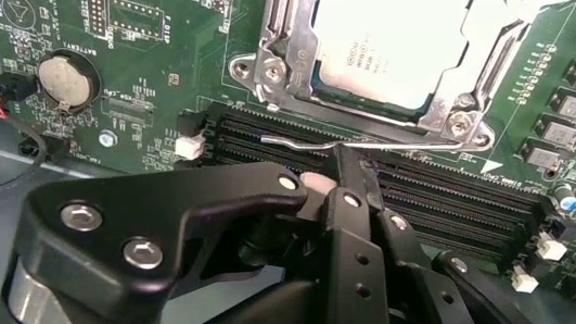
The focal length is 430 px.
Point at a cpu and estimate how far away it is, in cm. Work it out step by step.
Position in the image: (396, 38)
Edges: (319, 9), (461, 52)
Size in pixels = √((461 − 319)² + (52 − 9)²) = 148 px
True size ≈ 4.9 cm
Distance = focal length × true size ÷ size in pixels = 430 × 4.9 ÷ 148 = 14.2 cm
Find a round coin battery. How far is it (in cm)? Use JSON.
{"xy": [63, 79], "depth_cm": 16.5}
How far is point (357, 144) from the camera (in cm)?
17.0
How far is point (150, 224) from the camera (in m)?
0.08
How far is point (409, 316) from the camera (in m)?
0.10
